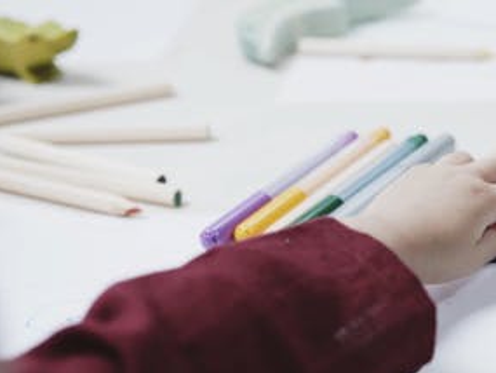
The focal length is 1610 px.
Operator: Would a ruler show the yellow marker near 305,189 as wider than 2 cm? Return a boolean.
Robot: False
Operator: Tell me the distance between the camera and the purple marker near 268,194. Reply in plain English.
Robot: The range from the camera to the purple marker near 268,194 is 91.8 cm.
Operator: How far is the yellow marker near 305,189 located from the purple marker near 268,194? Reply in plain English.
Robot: From the yellow marker near 305,189 to the purple marker near 268,194 it is 2.1 cm.
